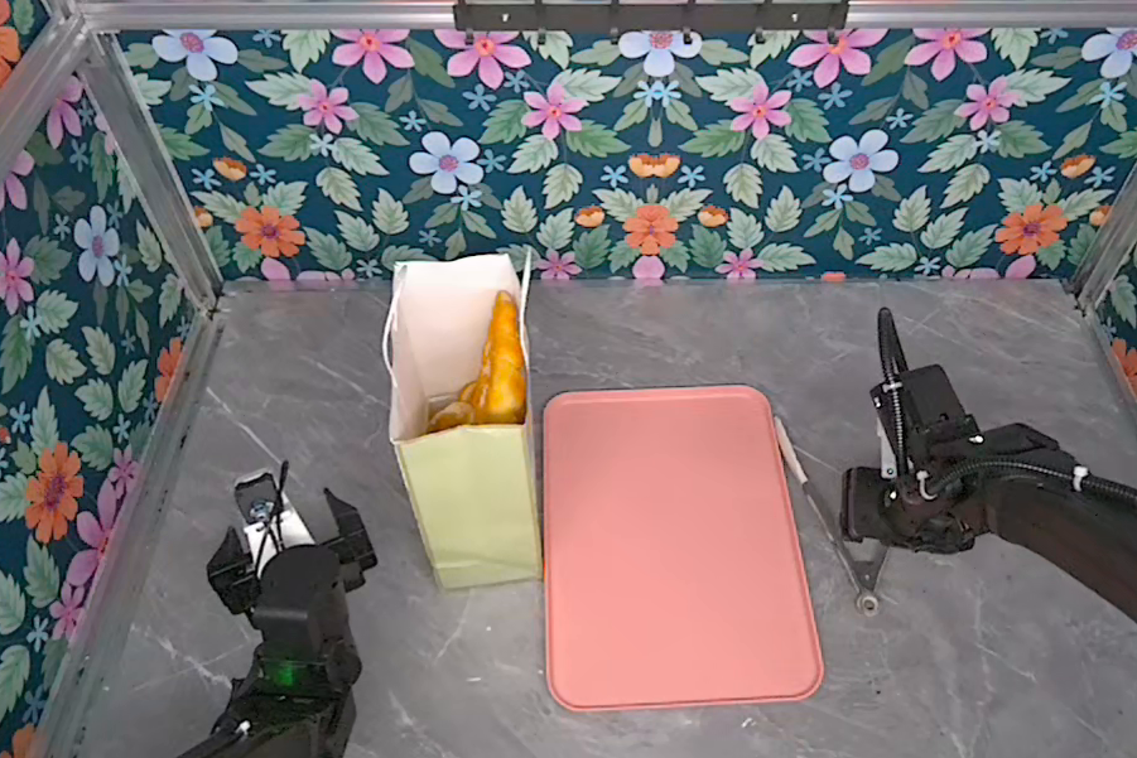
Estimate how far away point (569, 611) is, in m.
0.944
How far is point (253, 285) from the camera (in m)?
1.274
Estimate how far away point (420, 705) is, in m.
0.897
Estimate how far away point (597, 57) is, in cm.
101.6
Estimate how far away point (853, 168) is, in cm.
113.2
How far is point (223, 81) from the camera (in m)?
1.035
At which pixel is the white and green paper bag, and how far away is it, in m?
(473, 491), 0.834 m
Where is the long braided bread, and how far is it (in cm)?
(497, 394), 89.2 cm
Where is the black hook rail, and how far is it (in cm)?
(536, 18), 93.7 cm
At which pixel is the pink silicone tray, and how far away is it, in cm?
(677, 565), 97.2 cm
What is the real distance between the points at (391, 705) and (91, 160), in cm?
67.6
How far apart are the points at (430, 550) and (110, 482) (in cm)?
44.3
